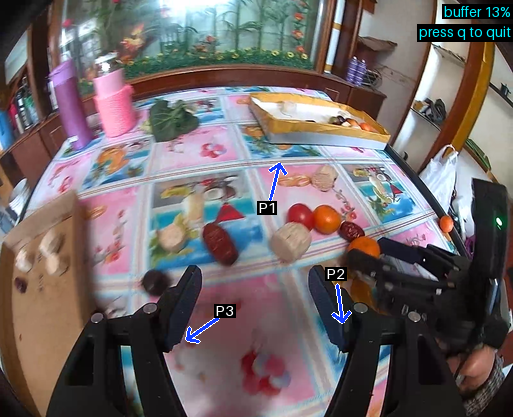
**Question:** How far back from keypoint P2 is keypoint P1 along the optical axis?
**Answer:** The gap is 22.2 centimetres.

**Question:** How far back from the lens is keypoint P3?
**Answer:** 13.5 centimetres or so.

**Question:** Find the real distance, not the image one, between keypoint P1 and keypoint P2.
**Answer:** Around 25.2 centimetres.

